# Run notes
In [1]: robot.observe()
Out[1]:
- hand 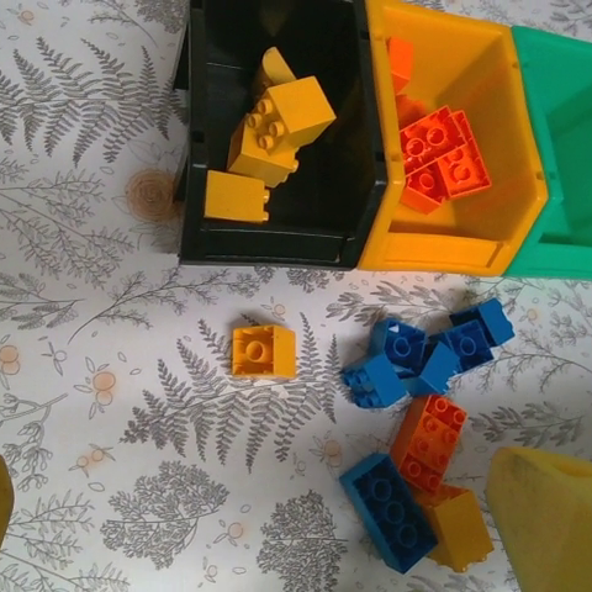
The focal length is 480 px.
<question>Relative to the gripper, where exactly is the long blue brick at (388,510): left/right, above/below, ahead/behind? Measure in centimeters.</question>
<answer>right by 9.2, down by 18.4, forward by 14.6</answer>
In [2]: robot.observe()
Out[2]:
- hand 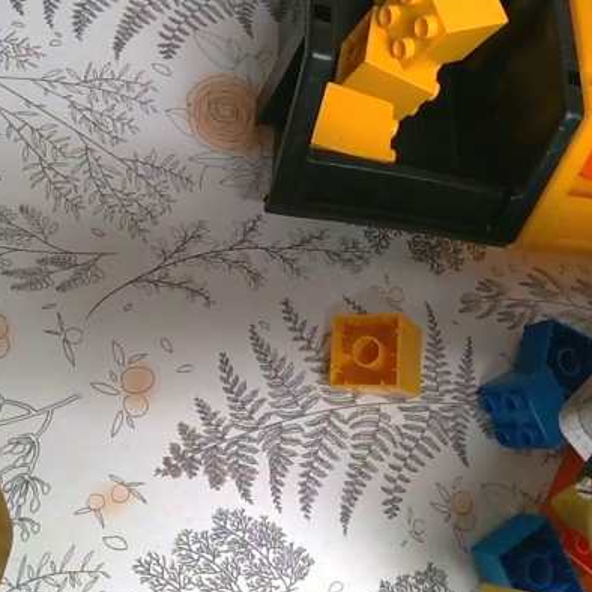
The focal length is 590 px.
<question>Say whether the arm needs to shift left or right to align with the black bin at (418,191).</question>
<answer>right</answer>
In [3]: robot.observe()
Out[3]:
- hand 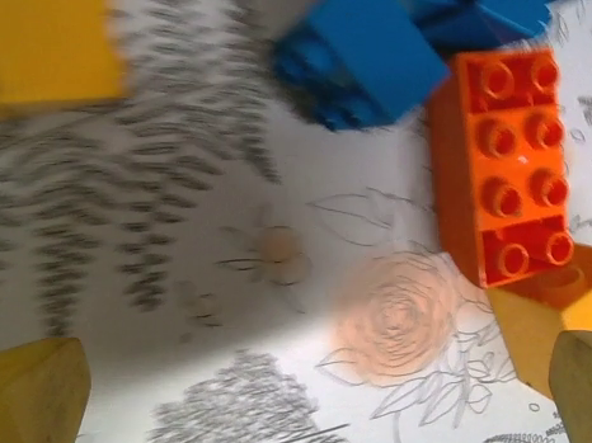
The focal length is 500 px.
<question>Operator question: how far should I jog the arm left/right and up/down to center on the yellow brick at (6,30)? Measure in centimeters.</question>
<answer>left by 5.6, up by 5.7</answer>
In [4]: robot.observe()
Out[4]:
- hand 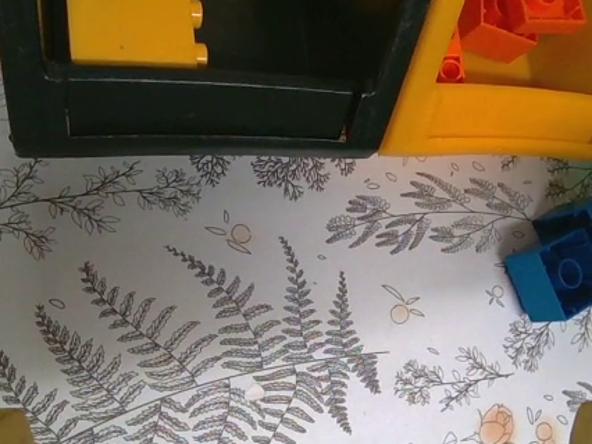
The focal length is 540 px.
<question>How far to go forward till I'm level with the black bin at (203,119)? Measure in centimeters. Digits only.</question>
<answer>9.8</answer>
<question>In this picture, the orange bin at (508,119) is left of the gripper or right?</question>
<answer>right</answer>
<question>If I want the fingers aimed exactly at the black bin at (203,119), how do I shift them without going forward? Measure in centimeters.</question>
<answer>left by 3.0, up by 2.9</answer>
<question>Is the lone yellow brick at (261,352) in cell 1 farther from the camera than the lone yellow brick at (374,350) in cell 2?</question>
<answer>Yes.</answer>
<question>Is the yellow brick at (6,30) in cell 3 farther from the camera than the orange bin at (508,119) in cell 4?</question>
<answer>No.</answer>
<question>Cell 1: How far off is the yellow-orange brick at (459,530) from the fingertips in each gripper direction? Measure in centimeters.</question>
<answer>right by 13.5, down by 19.0, forward by 13.5</answer>
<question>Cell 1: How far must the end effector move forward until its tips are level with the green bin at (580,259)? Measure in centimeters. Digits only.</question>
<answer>27.3</answer>
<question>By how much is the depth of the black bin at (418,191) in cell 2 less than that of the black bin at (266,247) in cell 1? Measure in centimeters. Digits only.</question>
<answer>5.4</answer>
